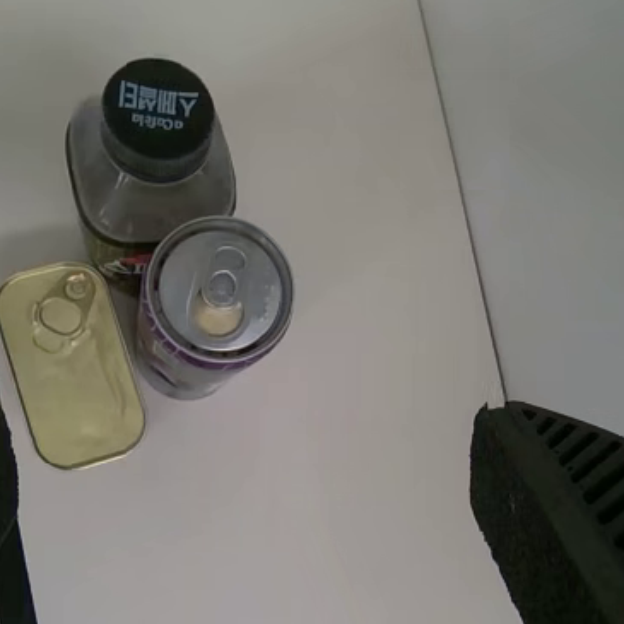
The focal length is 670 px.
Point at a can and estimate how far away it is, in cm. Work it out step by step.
Location: (57, 317)
Opposite edges: (41, 266), (99, 461)
Size in pixels = sqrt((99 - 41)^2 + (461 - 266)^2) = 203 px
Real size ≈ 10.1 cm
Depth = focal length * real size / size in pixels = 670 * 10.1 / 203 = 33.3 cm
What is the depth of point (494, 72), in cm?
39.2
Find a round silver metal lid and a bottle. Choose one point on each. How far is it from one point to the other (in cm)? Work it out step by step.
Round silver metal lid: pixel (219, 282), depth ≈ 24.5 cm
Bottle: pixel (147, 151), depth ≈ 23.1 cm
Offset across the image ≈ 4.9 cm
Depth offset = 24.5 - 23.1 = 1.4 cm
Distance = sqrt(offset across the image^2 + depth offset^2) = sqrt(4.9^2 + 1.4^2) = 5.1 cm
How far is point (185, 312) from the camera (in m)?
0.243
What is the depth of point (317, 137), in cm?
42.7
